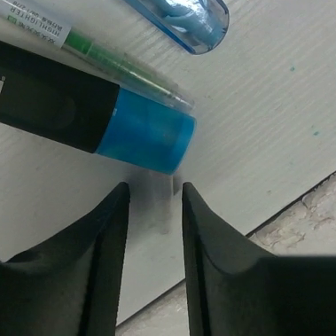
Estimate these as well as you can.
- the blue cap @ (147, 130) grip opening: 3.1 centimeters
- the thin green pen @ (14, 6) camera depth: 10.7 centimeters
